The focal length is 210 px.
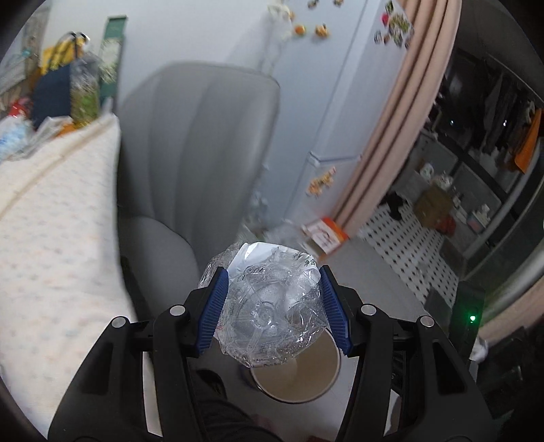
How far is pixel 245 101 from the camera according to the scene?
0.344 meters

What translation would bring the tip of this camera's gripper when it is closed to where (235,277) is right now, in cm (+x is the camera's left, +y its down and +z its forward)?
(2.3, 0.3, -0.5)

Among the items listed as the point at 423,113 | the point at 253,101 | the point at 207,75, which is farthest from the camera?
the point at 423,113

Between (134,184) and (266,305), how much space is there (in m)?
0.569

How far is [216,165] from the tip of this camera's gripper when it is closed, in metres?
0.316

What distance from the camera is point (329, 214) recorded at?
1364 mm

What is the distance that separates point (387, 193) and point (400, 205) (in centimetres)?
21.2

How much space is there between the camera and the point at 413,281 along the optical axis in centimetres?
126.8

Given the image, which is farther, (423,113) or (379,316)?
(423,113)

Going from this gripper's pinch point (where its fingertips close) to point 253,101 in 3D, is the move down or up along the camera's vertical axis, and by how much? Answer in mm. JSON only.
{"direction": "up", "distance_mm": 245}

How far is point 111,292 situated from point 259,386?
15.18 inches

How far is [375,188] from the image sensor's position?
42.37 inches

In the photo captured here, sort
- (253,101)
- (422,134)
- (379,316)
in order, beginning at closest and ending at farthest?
1. (379,316)
2. (253,101)
3. (422,134)

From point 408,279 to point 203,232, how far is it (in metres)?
1.494

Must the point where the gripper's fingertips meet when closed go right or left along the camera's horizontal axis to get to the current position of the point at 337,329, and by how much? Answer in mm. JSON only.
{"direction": "right", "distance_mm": 28}

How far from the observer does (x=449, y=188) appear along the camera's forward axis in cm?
186.2

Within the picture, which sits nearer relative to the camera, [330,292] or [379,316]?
[379,316]

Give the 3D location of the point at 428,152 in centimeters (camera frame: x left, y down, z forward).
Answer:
(-199.9, -84.0, 201.4)

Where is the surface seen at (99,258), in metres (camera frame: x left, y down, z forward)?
(0.178, 0.042, 0.159)

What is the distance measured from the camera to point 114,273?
0.546 ft

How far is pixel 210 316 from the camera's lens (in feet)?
0.267

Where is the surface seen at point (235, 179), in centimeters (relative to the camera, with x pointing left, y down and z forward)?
(6.1, -6.4, 33.7)

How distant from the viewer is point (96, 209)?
0.198 meters

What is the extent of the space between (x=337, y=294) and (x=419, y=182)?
279.5 cm

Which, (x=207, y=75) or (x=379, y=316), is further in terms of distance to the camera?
(x=207, y=75)

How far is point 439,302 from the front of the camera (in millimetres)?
1165

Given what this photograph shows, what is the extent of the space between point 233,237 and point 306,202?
699 millimetres
